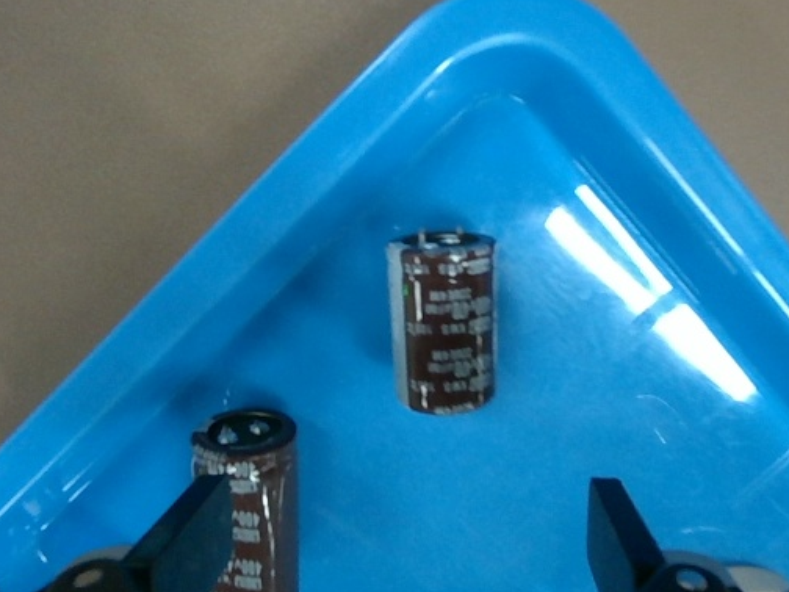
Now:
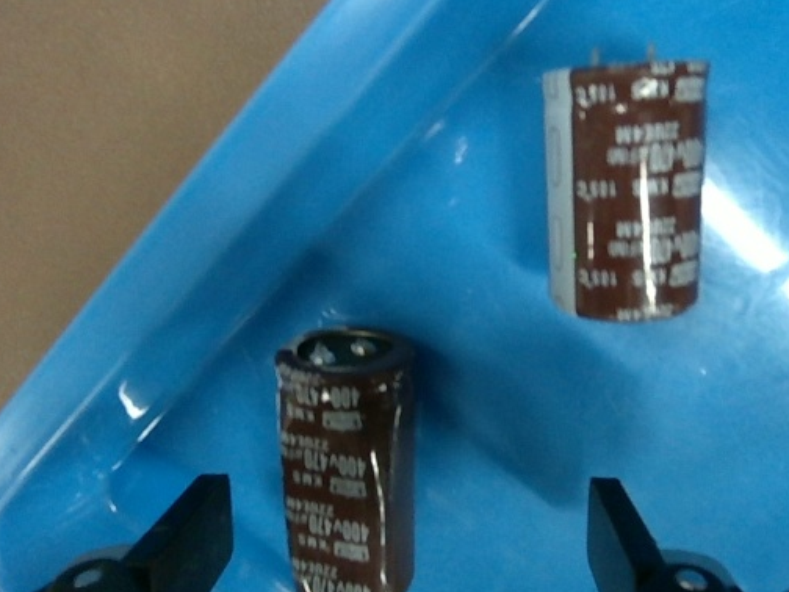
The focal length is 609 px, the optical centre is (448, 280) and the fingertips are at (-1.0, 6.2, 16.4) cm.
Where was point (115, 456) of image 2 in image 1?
[45, 518]
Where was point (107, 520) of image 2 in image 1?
[37, 568]
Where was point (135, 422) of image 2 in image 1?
[66, 490]
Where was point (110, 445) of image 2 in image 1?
[43, 510]
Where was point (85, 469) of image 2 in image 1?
[22, 530]
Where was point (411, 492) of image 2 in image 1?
[296, 534]
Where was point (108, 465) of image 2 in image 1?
[39, 526]
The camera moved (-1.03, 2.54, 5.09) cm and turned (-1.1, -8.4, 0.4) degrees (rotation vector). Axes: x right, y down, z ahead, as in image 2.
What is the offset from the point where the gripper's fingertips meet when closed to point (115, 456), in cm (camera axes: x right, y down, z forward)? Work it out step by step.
Same point in image 1: (45, 518)
Lens distortion: small
Without the rotation = (45, 518) rotated by (1.1, 8.4, -0.4) degrees = (166, 489)
Parallax in x = 166 - 115 = 51 px
Pixels from centre = 166 - 448 = -282 px
Depth = (focal length * move right - pixels from centre * move ahead) / parallax = (609 * (-1.03) - (-282) * 5.09) / 51 = (-627.27 - (-1435.38)) / 51 = 808.11 / 51 = 15.8 cm
Right of the camera = (x - centre x) * depth / focal length = (115 - 448) * 15.8 / 609 = -8.6 cm
Down from the camera = (y - centre y) * depth / focal length = (456 - 280) * 15.8 / 609 = 4.6 cm
From the fingertips = (right, down, depth) - fingertips = (-8.6, 4.6, 15.8) - (-1.0, 6.2, 16.4) = (-7.6, -1.6, -0.6) cm
Between the fingers? no
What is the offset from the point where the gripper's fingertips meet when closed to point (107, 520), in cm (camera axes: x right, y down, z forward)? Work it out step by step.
Same point in image 1: (37, 568)
Lens distortion: small
Without the rotation = (37, 568) rotated by (1.1, 8.4, -0.4) degrees = (160, 534)
Parallax in x = 160 - 107 = 53 px
Pixels from centre = 160 - 448 = -288 px
Depth = (focal length * move right - pixels from centre * move ahead) / parallax = (609 * (-1.03) - (-288) * 5.09) / 53 = (-627.27 - (-1465.92)) / 53 = 838.65 / 53 = 15.8 cm
Right of the camera = (x - centre x) * depth / focal length = (107 - 448) * 15.8 / 609 = -8.8 cm
Down from the camera = (y - centre y) * depth / focal length = (520 - 280) * 15.8 / 609 = 6.2 cm
From the fingertips = (right, down, depth) - fingertips = (-8.8, 6.2, 15.8) - (-1.0, 6.2, 16.4) = (-7.8, 0.0, -0.6) cm
Between the fingers? no
